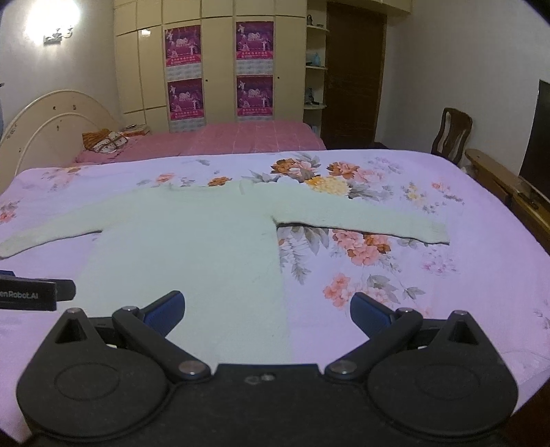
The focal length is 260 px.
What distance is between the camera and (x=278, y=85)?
2.452 meters

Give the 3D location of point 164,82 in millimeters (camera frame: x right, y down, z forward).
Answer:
(-1150, -1652, 2256)

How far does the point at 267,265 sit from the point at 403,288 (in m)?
0.226

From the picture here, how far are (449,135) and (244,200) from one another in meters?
2.370

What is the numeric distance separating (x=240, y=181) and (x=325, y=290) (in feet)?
1.211

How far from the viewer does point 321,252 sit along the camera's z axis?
436mm

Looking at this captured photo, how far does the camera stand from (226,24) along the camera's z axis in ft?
6.394

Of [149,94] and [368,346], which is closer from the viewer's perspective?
[368,346]

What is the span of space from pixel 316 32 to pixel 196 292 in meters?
3.259

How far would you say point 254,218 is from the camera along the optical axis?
0.502 meters

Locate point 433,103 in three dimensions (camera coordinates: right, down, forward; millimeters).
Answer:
(1752, -1402, 2061)

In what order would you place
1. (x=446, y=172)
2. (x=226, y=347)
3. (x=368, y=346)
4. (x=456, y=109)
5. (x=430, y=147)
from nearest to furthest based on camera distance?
(x=368, y=346)
(x=226, y=347)
(x=446, y=172)
(x=456, y=109)
(x=430, y=147)

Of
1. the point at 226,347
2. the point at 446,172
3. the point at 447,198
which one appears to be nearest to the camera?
the point at 226,347

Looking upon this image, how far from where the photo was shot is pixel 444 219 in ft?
1.668

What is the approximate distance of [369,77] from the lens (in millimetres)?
2804

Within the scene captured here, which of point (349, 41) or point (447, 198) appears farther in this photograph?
point (349, 41)

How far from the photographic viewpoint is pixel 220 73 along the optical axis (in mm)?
2297

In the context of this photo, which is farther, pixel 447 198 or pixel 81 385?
pixel 447 198

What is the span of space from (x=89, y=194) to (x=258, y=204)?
51.1 centimetres

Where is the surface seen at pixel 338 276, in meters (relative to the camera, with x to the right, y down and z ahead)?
(0.108, 0.067, 0.389)

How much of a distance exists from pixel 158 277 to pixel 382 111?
373.3 cm

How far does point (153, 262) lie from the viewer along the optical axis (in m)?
0.409

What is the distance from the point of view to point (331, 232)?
1.564 ft
